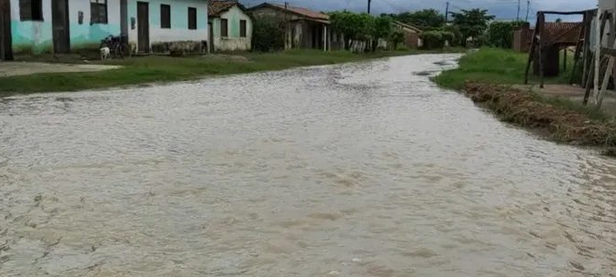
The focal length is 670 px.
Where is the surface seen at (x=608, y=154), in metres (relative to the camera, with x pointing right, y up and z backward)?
(3.62, -0.19, -8.13)

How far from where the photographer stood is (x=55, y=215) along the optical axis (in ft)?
17.6

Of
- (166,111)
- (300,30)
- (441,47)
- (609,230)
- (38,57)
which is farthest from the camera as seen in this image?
(441,47)

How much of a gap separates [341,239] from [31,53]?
2234 cm

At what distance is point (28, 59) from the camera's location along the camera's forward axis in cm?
2360

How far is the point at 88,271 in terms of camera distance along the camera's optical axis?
13.7 ft

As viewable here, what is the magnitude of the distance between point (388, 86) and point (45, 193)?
48.1 ft

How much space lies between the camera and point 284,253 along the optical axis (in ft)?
15.0

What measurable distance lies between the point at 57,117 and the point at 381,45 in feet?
178

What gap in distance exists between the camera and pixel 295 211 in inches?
220

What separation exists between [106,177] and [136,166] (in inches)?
22.7

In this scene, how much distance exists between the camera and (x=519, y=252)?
15.2 ft

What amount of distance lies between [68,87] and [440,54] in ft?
149

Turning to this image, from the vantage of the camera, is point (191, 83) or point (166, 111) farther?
point (191, 83)

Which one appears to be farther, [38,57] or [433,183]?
[38,57]

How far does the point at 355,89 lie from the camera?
1830 centimetres

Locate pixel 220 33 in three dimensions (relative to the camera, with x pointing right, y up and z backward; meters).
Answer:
(-5.12, 6.16, -39.46)

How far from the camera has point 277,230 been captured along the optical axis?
5087 millimetres

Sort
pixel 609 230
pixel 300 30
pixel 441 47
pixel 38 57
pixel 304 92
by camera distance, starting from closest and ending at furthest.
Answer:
pixel 609 230
pixel 304 92
pixel 38 57
pixel 300 30
pixel 441 47

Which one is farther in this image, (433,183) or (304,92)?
(304,92)

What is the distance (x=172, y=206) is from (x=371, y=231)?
1762 millimetres

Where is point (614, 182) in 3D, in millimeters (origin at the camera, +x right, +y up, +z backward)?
(3066, -441, -6736)

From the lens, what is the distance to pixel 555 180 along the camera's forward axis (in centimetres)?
684
